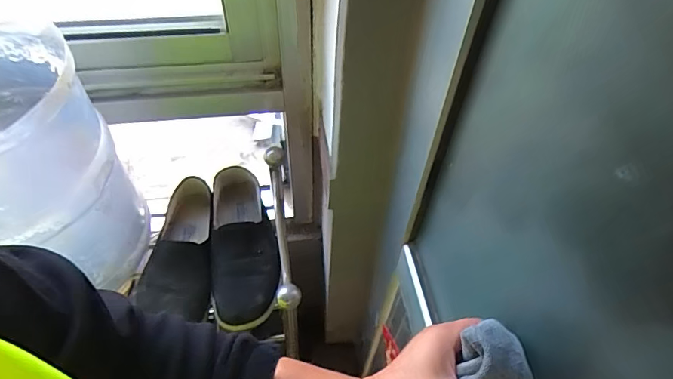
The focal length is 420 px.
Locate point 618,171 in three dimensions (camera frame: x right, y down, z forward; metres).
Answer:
(0.301, -0.020, 0.454)

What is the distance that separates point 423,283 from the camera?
0.525 metres

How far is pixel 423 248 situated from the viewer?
516mm

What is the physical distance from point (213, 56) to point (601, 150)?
0.505 m

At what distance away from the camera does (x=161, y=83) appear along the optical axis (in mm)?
620

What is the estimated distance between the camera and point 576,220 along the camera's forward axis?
48.9 centimetres

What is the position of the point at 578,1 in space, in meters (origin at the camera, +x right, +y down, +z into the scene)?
(0.181, -0.140, 0.317)

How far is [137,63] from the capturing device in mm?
601

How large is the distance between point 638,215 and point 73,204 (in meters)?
0.631

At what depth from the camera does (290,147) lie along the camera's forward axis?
2.535ft

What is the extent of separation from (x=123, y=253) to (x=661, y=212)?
664 mm

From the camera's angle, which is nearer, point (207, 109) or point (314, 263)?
point (207, 109)

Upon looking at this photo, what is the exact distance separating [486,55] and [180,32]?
1.405ft

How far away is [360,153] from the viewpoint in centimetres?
61.1

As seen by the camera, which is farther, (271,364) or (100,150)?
(100,150)

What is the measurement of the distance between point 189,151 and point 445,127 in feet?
3.083

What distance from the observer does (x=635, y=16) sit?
13.49 inches

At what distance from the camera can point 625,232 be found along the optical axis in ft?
1.596

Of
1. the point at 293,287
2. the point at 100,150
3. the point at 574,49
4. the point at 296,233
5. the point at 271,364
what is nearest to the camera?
the point at 271,364

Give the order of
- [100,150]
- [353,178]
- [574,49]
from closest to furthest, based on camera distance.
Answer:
[574,49]
[100,150]
[353,178]

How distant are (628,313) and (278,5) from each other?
0.565 m

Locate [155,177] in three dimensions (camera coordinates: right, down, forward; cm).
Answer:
(-44.9, -2.9, 105.5)

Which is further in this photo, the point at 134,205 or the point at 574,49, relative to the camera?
the point at 134,205
